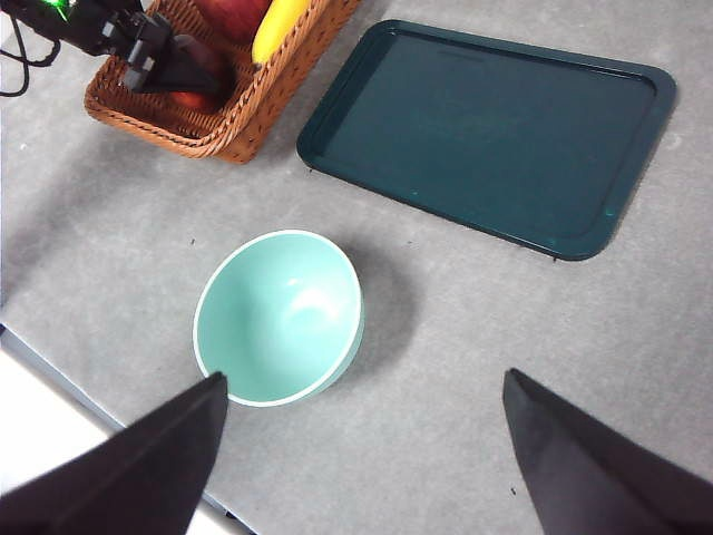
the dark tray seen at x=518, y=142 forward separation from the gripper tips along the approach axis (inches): 11.3
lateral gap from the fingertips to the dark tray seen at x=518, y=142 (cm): 11.6 to the right
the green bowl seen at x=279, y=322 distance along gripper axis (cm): 23.0
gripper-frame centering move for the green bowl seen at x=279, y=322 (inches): 2.6 to the left, 4.1 down
